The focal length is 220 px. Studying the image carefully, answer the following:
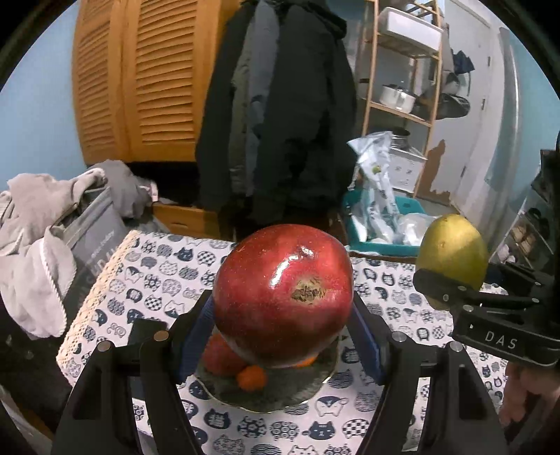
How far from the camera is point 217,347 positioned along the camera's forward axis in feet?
0.863

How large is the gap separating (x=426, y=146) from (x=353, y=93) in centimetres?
36.2

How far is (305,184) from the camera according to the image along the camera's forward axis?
67.6cm

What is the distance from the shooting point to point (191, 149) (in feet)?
2.130

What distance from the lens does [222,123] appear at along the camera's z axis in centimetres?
51.8

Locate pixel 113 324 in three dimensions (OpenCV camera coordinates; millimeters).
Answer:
(-323, 174, 302)

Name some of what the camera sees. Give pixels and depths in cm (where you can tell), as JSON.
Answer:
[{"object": "red apple", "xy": [283, 296], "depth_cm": 7.6}, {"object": "tabletop", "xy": [356, 411], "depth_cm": 22.9}, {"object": "glass plate", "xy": [276, 398]}]

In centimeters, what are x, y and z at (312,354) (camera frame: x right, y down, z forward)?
(1.5, 5.3, 8.5)

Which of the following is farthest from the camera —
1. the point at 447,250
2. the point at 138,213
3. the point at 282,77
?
the point at 138,213

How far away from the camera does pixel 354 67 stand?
0.733 metres

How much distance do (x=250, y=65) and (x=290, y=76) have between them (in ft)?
0.355

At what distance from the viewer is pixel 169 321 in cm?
34.6

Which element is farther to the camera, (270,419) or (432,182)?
(432,182)

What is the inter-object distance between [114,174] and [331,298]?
2.710 ft

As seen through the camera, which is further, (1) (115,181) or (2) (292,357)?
(1) (115,181)

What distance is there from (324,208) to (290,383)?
55.2cm

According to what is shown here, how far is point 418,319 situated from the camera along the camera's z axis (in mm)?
370

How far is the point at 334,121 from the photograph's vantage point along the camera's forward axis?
0.527 metres
